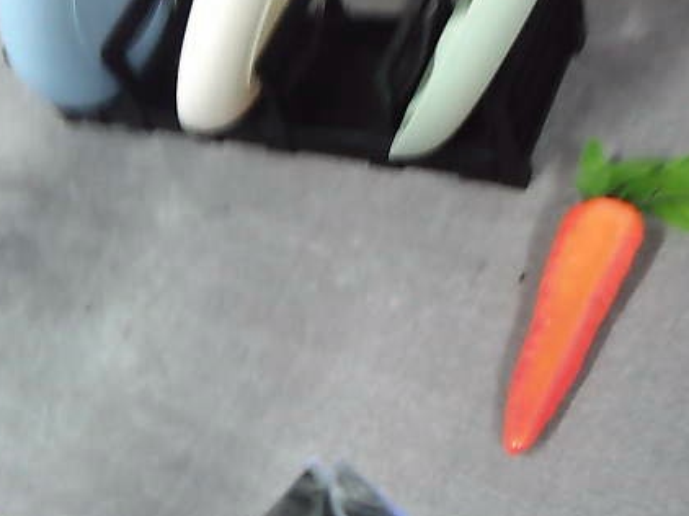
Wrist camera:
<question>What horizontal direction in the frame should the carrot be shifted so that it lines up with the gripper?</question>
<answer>left</answer>
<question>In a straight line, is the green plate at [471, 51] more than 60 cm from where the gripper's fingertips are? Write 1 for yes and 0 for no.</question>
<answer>0</answer>
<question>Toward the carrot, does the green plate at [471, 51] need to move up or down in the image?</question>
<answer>down</answer>
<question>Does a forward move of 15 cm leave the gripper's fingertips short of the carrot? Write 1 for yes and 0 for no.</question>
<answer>1</answer>
